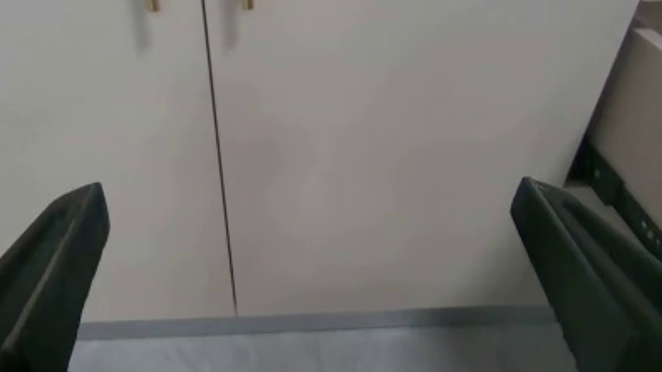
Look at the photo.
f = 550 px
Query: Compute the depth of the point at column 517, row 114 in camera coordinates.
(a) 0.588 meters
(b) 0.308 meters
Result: a
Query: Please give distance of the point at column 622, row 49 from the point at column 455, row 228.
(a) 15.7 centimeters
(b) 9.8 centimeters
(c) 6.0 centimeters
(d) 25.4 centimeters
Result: d
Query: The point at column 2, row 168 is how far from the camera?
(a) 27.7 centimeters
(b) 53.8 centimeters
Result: b
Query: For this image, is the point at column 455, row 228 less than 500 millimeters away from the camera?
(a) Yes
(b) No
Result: b
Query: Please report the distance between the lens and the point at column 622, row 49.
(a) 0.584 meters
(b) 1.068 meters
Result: a
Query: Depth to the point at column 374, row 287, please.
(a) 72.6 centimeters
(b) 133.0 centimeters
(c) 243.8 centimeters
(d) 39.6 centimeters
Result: a
